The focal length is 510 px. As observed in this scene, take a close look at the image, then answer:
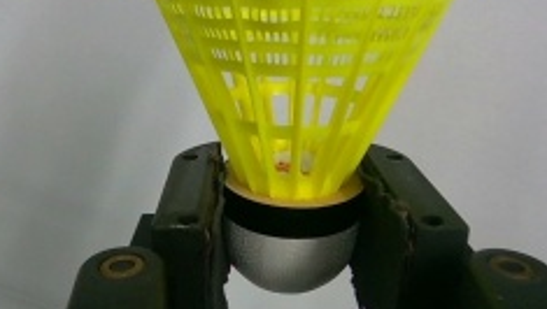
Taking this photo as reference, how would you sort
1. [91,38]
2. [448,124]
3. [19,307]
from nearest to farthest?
[19,307], [91,38], [448,124]

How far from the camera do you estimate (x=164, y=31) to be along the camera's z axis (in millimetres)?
261

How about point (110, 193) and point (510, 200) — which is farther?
point (510, 200)

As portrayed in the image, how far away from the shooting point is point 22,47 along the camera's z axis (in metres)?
0.248

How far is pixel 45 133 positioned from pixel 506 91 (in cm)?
24.6

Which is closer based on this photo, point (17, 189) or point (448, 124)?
point (17, 189)

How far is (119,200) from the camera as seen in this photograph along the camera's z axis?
246 millimetres

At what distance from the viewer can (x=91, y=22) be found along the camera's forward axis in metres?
0.256

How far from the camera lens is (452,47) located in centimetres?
28.6

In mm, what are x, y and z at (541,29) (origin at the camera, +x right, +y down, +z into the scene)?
(150, -71, 296)

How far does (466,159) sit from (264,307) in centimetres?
13.4

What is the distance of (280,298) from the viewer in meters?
0.253

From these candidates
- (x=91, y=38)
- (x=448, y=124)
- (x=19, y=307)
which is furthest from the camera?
(x=448, y=124)

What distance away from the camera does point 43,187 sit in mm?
241

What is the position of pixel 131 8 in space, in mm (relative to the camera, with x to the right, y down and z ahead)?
(-74, -76, 260)

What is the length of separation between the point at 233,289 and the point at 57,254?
8.8cm

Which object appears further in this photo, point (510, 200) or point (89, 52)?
point (510, 200)

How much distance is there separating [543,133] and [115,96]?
0.232 meters

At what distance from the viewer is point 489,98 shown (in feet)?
0.937

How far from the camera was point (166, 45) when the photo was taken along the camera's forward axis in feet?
0.854

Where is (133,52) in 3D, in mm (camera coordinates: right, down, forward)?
(-72, -53, 257)

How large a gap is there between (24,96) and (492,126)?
9.71 inches

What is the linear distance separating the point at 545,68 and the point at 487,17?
4.3cm
